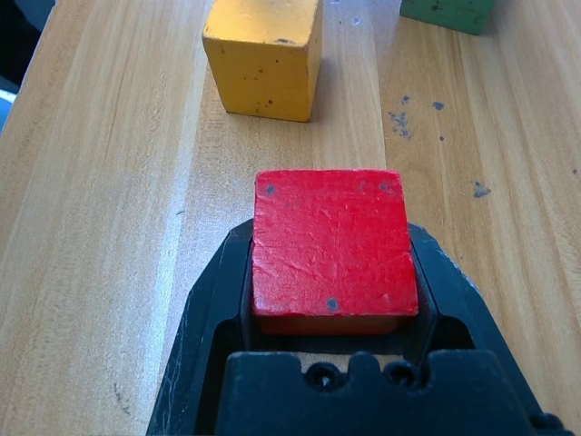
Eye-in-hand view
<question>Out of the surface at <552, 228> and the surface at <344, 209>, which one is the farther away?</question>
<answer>The surface at <552, 228></answer>
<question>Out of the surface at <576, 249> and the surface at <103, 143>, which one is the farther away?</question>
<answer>The surface at <103, 143></answer>
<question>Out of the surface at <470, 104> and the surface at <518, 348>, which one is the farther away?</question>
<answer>The surface at <470, 104></answer>
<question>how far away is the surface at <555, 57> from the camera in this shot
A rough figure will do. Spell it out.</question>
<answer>One hundred sixty millimetres</answer>
